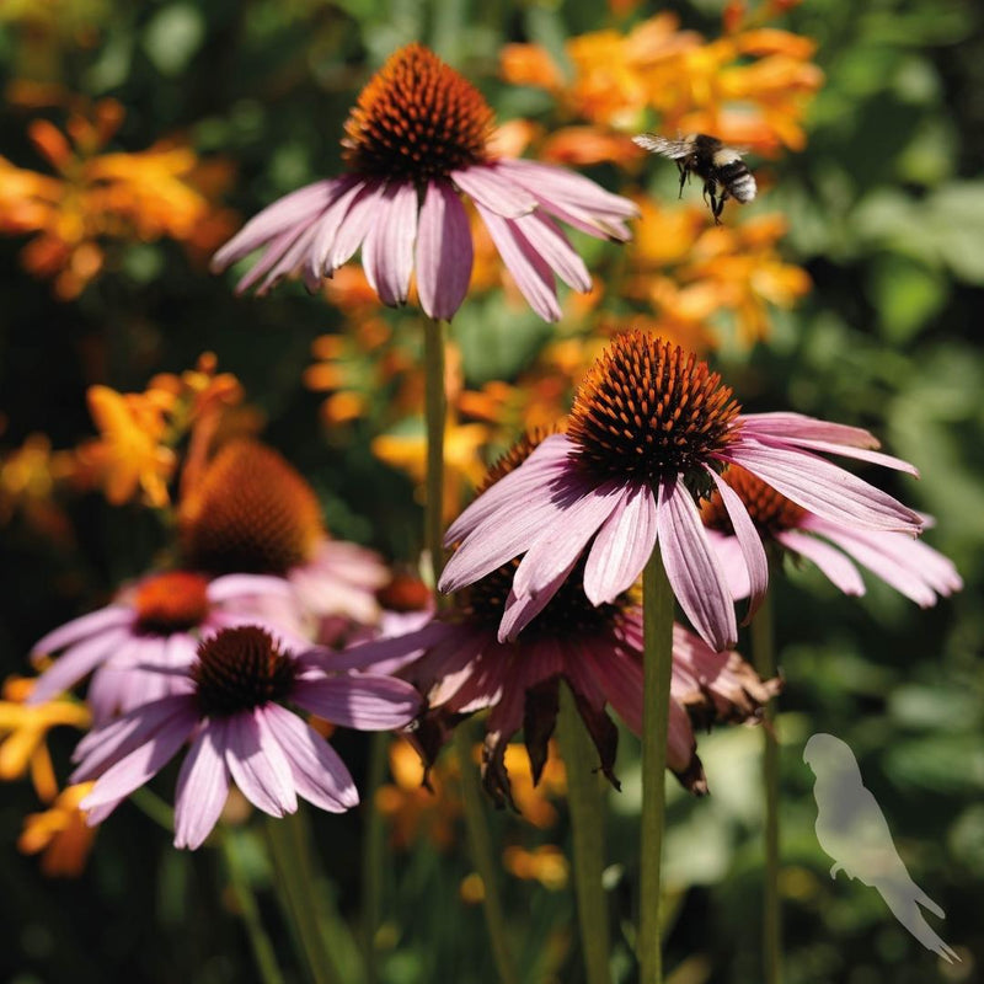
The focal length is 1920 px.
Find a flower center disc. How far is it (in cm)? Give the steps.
Location: (650, 411)
Edges: (571, 418), (738, 405)
Size in the image = sqrt((738 - 571)^2 + (418 - 405)^2) = 168 px
True size: about 3.4 cm
Depth = focal length * true size / size in the image = 1920 * 3.4 / 168 = 38.9 cm
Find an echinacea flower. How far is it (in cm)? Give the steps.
Location: (657, 490)
Edges: (447, 534), (908, 464)
Size in the image = sqrt((908 - 447)^2 + (534 - 464)^2) = 466 px
True size: about 9.1 cm
Depth = focal length * true size / size in the image = 1920 * 9.1 / 466 = 37.5 cm
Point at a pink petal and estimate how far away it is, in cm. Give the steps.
Location: (825, 487)
Edges: (730, 448), (919, 529)
Size in the image = sqrt((919 - 730)^2 + (529 - 448)^2) = 206 px
True size: about 3.9 cm
Depth = focal length * true size / size in the image = 1920 * 3.9 / 206 = 36.3 cm
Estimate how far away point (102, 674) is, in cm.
50.4
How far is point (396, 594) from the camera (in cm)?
56.0
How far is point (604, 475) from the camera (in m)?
0.388
